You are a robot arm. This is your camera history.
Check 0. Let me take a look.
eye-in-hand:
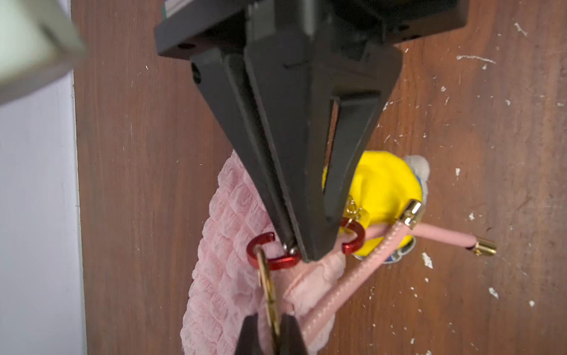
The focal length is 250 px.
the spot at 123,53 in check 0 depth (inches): 14.7
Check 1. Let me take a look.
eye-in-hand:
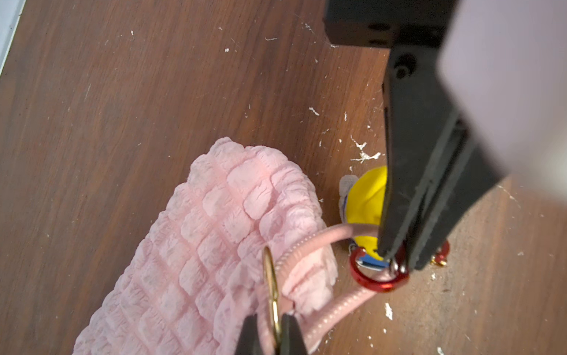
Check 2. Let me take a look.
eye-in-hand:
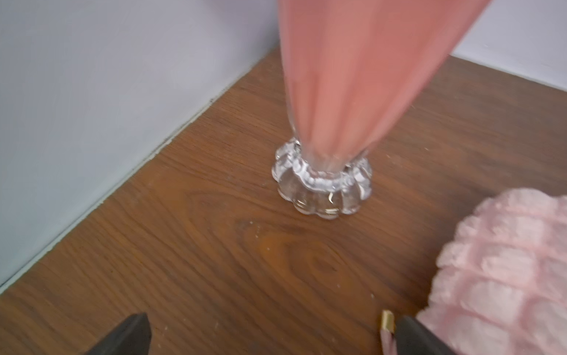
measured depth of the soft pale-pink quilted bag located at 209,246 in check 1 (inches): 7.0
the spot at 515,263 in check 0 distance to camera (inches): 7.8
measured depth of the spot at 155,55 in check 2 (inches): 9.6
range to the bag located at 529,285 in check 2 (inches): 5.5
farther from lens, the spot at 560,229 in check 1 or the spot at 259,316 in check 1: spot at 560,229 in check 1
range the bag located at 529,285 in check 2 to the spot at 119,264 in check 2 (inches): 9.8
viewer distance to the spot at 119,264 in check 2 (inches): 6.6
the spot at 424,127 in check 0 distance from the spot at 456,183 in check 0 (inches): 1.9
